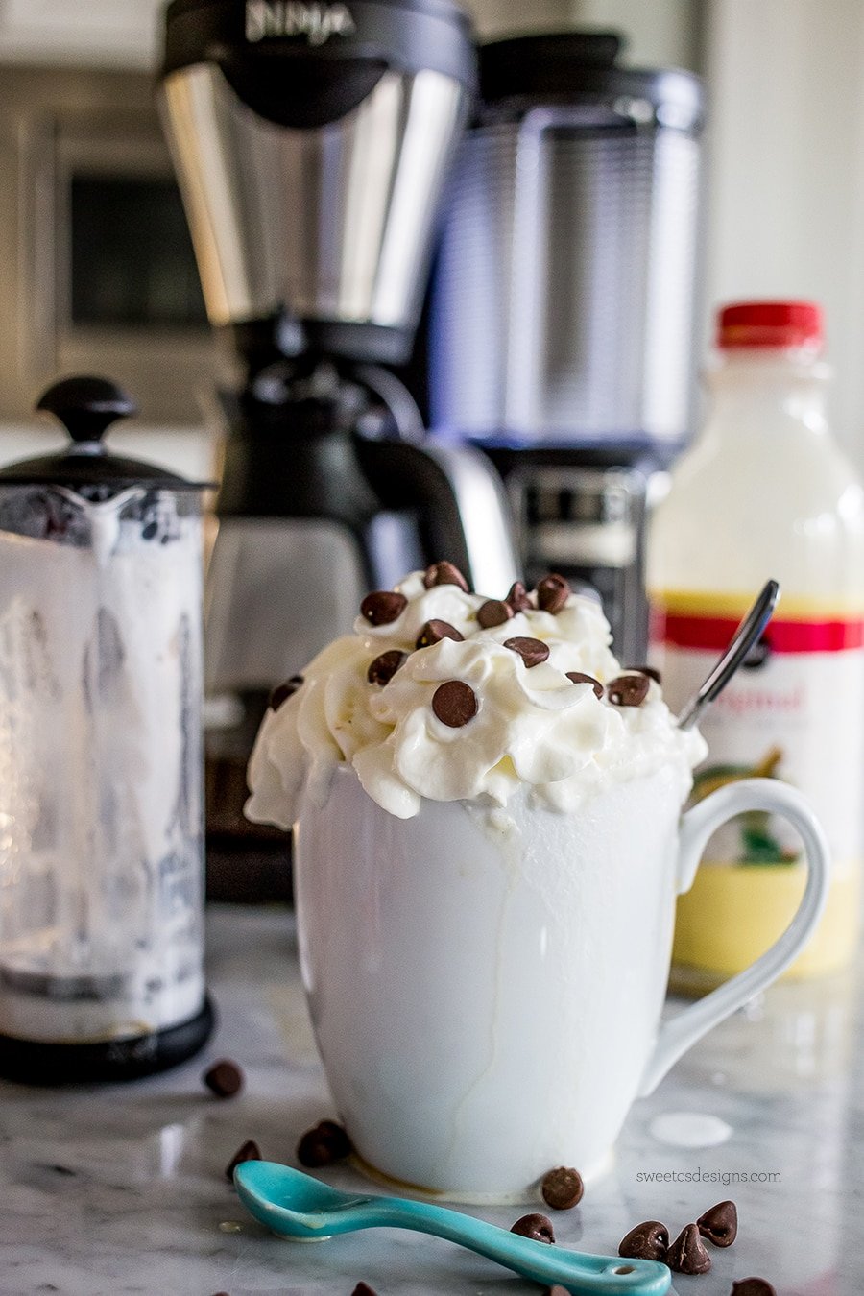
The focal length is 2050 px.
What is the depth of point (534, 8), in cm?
110.6
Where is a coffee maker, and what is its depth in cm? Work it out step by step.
Position in the image: (574, 300)
Opposite edges: (569, 32), (626, 659)
Size in the image = sqrt((626 - 569)^2 + (659 - 32)^2) = 630 px
True size ≈ 25.7 cm
Distance = focal length * true size / size in the image = 2050 * 25.7 / 630 = 83.6 cm
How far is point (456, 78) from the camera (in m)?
0.736
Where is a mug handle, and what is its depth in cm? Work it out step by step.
Position in the image: (781, 948)
Opposite edges: (649, 1092), (784, 784)
Size in the image = sqrt((784 - 649)^2 + (1092 - 784)^2) = 336 px
True size ≈ 8.5 cm
Distance = focal length * true size / size in the image = 2050 * 8.5 / 336 = 51.9 cm
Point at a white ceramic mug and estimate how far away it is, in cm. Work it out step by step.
Position in the image: (508, 972)
Opposite edges: (325, 1062), (815, 821)
Size in the image = sqrt((815 - 325)^2 + (1062 - 821)^2) = 546 px
True size ≈ 13.1 cm
Distance = focal length * true size / size in the image = 2050 * 13.1 / 546 = 49.2 cm
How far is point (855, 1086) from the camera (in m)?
0.573
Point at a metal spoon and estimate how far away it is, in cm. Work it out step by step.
Position in the image: (732, 655)
Opposite edges: (683, 729), (779, 586)
Size in the image = sqrt((779 - 683)^2 + (729 - 586)^2) = 172 px
True size ≈ 4.4 cm
Distance = focal length * true size / size in the image = 2050 * 4.4 / 172 = 52.4 cm
